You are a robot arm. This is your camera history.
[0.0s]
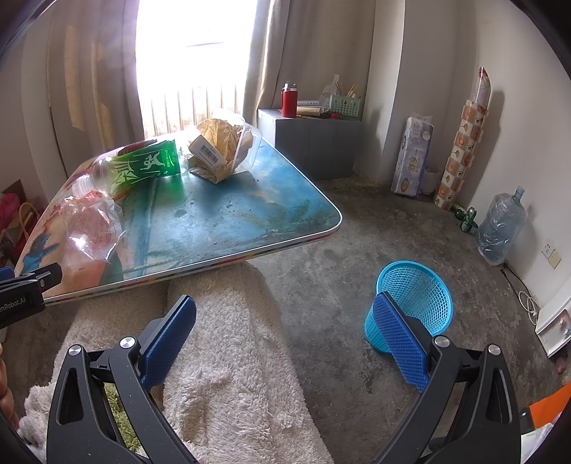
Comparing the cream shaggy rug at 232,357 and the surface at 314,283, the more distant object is the surface at 314,283.
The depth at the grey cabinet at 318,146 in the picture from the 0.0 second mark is 120.2 centimetres.
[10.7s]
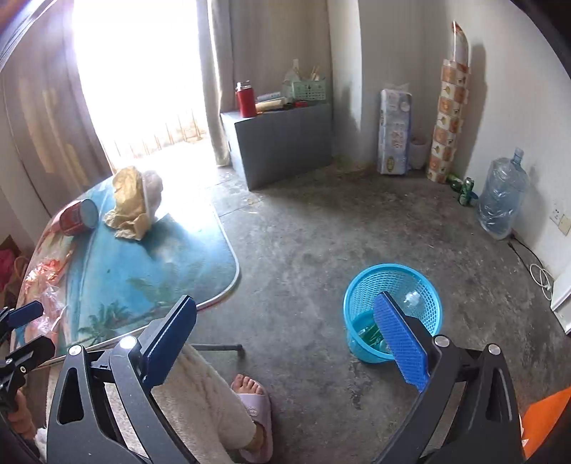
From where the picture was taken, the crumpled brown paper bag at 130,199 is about 31.7 centimetres away.
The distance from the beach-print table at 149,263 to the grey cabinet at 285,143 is 103.3 centimetres.
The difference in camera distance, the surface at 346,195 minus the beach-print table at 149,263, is 86.5 centimetres.
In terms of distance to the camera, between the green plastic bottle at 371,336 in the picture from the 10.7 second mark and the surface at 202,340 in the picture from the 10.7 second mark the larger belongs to the surface at 202,340 in the picture from the 10.7 second mark.
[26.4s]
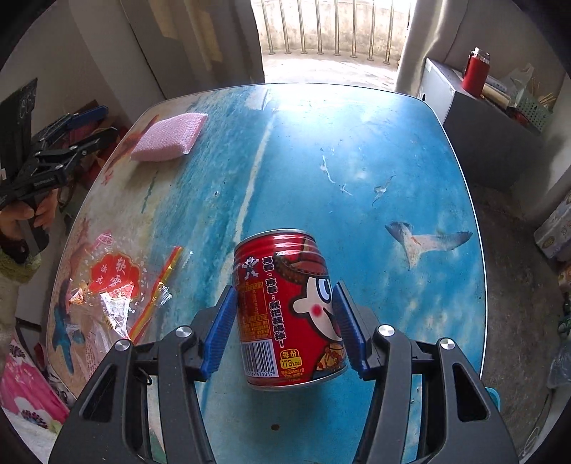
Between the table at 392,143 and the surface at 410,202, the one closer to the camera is the surface at 410,202.
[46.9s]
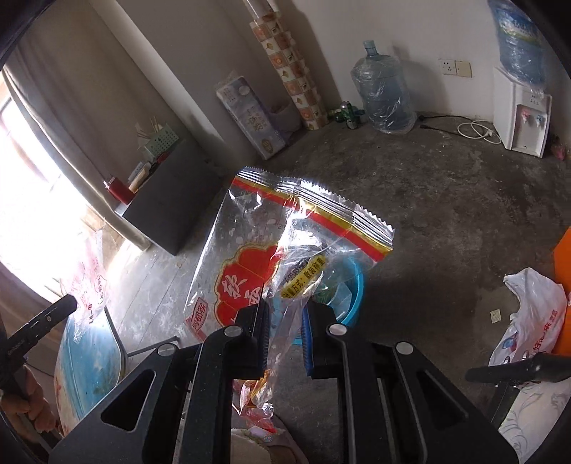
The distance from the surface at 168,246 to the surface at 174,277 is 19.4 centimetres.
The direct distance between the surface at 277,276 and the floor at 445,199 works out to 81.0 centimetres.
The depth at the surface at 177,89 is 91.6 centimetres.
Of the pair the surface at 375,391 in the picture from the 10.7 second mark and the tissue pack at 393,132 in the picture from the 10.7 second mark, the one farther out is the tissue pack at 393,132 in the picture from the 10.7 second mark.
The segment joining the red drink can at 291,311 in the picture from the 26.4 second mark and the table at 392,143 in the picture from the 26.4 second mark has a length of 24.6 centimetres.
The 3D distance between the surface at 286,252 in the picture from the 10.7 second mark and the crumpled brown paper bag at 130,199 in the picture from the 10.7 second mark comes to 65.3 centimetres.
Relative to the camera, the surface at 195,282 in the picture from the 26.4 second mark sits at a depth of 19.5 centimetres.
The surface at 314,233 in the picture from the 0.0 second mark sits 27.2 centimetres from the camera.
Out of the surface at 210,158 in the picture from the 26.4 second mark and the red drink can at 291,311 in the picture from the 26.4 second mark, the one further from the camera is the surface at 210,158 in the picture from the 26.4 second mark.
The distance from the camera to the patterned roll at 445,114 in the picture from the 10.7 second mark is 86.0 centimetres.
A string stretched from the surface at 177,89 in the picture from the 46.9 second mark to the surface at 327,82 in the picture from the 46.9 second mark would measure 90.0 centimetres.
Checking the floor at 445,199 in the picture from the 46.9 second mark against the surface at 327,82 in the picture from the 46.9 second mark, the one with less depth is the floor at 445,199 in the picture from the 46.9 second mark.
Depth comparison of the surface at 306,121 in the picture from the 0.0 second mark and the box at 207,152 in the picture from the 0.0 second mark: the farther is the surface at 306,121 in the picture from the 0.0 second mark.
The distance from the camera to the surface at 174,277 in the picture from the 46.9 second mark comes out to 109.0 centimetres.
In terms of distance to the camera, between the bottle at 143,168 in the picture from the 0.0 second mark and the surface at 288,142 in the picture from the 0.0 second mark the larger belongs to the surface at 288,142 in the picture from the 0.0 second mark.
